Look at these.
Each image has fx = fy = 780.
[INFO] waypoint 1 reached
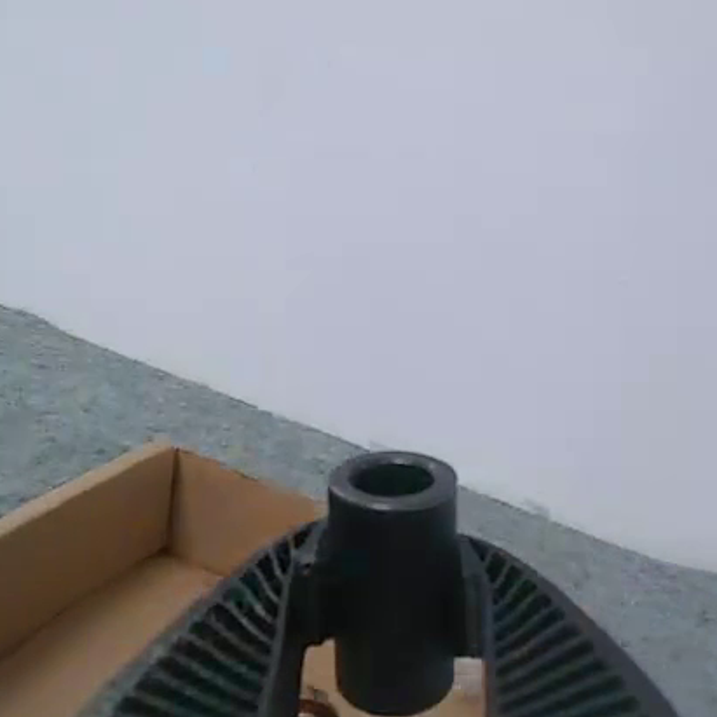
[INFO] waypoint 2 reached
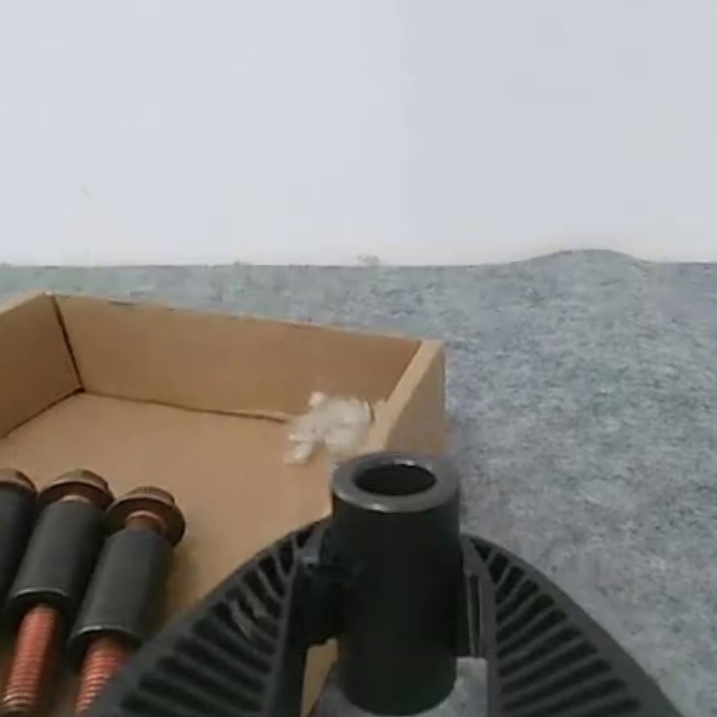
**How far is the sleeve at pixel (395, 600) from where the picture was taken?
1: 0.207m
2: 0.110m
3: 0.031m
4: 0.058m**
2

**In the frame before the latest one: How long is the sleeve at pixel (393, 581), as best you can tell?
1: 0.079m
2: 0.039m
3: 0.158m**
2

